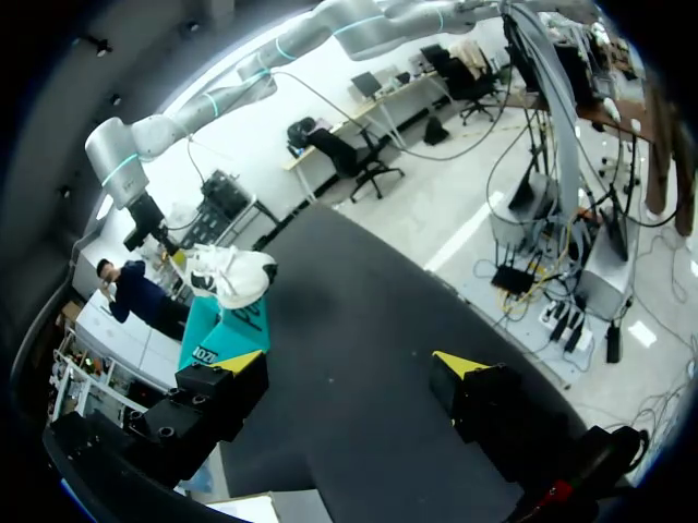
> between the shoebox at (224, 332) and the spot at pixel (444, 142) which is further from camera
spot at pixel (444, 142)
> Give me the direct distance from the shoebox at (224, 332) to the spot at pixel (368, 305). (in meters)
0.35
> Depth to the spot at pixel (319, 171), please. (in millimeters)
3211
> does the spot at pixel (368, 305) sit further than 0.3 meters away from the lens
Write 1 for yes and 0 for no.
1
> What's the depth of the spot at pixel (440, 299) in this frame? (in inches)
15
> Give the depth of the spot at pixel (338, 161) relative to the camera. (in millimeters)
2017
